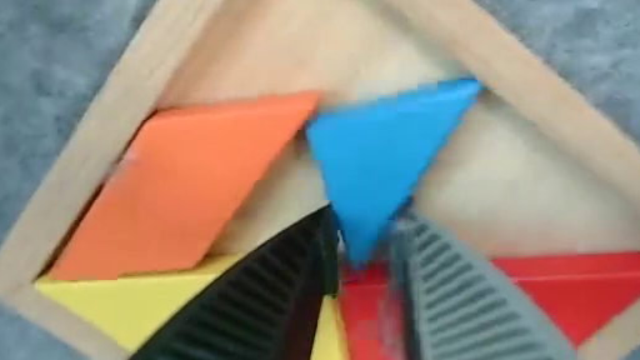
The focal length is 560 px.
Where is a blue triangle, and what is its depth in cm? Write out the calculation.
Pixel: (375, 146)
Edge pixels: (325, 113), (419, 175)
Span in the image = sqrt((419 - 325)^2 + (175 - 113)^2) = 113 px
Physical span: about 2.2 cm
Distance = focal length * physical span / span in the image = 560 * 2.2 / 113 = 10.9 cm
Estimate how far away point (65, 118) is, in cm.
12.0
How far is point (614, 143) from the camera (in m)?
0.106
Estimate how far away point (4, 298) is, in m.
0.129
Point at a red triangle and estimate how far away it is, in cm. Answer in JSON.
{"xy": [580, 290], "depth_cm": 11.6}
